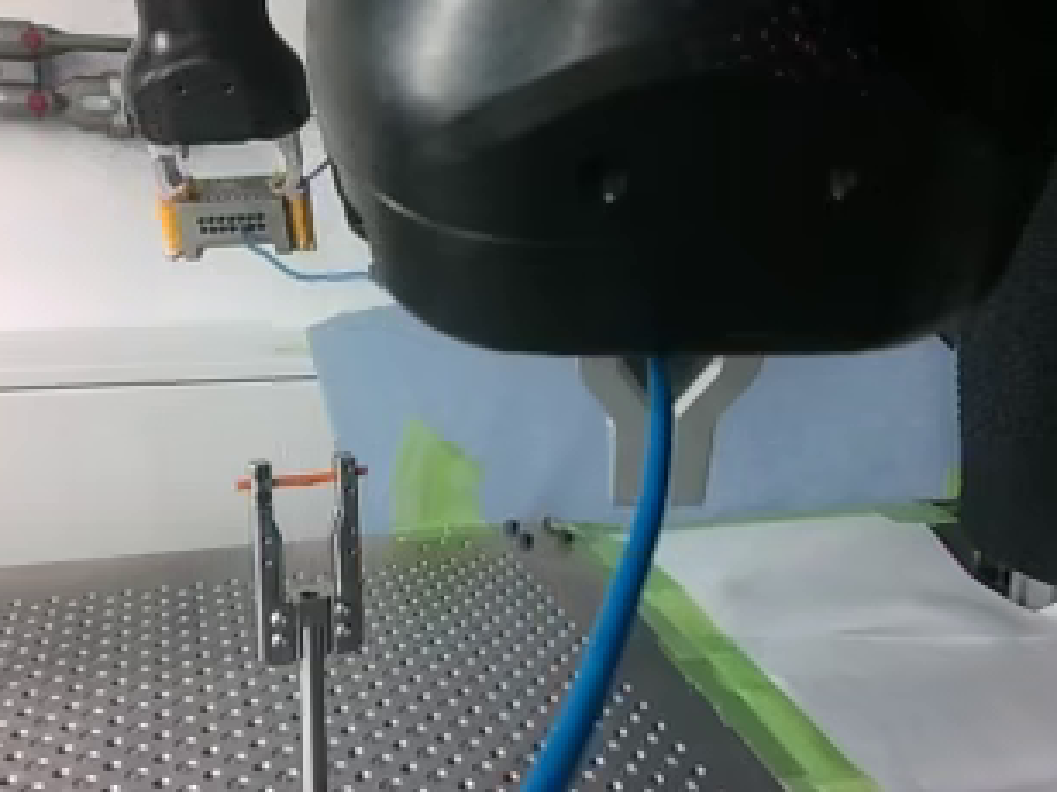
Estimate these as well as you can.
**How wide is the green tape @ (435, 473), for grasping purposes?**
About 2.5 in.

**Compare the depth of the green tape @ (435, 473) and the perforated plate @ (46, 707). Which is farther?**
The green tape.

